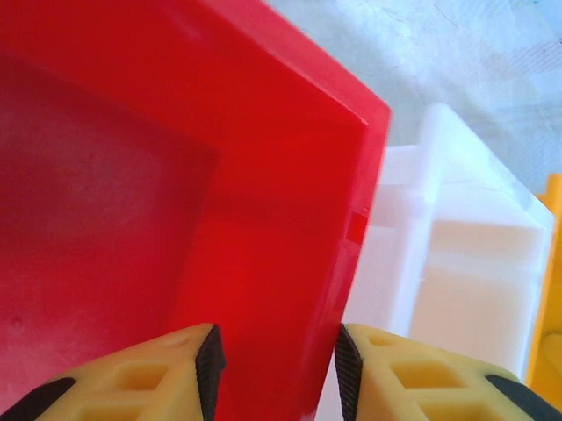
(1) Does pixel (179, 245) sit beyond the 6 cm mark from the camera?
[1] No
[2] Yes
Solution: 2
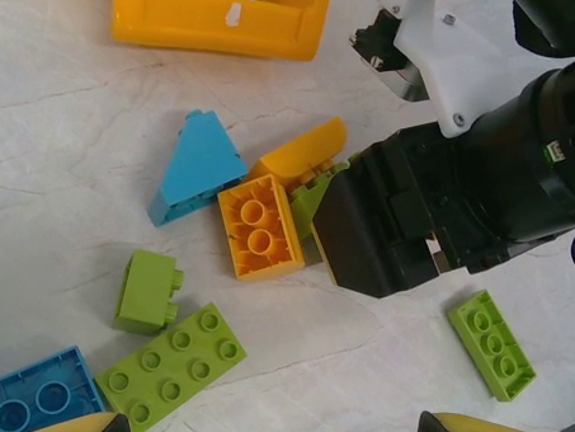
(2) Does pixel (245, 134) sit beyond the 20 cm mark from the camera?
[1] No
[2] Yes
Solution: 2
